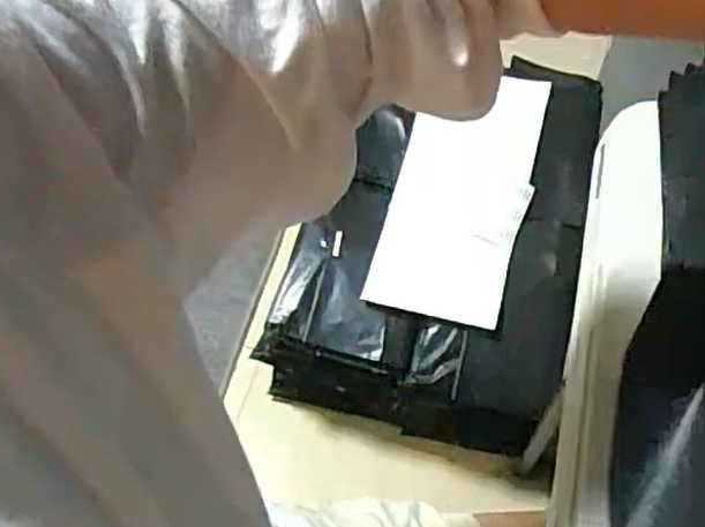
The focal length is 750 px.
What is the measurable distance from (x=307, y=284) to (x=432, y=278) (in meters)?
0.173

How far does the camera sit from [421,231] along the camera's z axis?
1016 mm

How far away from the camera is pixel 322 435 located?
3.844ft

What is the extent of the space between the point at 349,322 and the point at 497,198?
26.8 centimetres

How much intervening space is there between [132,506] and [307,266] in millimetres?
766

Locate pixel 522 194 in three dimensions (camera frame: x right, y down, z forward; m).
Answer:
(0.242, -0.099, 1.057)

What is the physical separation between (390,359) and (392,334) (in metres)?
0.032

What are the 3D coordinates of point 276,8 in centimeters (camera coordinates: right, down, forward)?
(-2.6, -8.6, 25.1)

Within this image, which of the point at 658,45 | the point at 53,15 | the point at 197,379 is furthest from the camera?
the point at 658,45

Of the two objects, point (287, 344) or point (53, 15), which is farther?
point (287, 344)

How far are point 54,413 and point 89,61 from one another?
0.115 m

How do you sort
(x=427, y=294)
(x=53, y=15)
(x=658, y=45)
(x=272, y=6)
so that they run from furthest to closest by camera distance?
(x=658, y=45), (x=427, y=294), (x=272, y=6), (x=53, y=15)

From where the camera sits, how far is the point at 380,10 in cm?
25.9

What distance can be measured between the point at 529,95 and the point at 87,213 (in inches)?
38.49

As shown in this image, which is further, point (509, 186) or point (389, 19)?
point (509, 186)

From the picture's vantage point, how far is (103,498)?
27.2cm

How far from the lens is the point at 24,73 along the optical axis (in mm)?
224

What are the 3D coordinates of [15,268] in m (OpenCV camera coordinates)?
(-0.104, 0.001, 0.233)

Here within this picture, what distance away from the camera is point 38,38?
22.4 centimetres

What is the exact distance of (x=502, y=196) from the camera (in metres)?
1.036

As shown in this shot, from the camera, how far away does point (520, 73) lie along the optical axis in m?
1.200

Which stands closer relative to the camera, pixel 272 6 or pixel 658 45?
pixel 272 6

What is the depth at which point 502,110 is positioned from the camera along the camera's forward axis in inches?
43.06
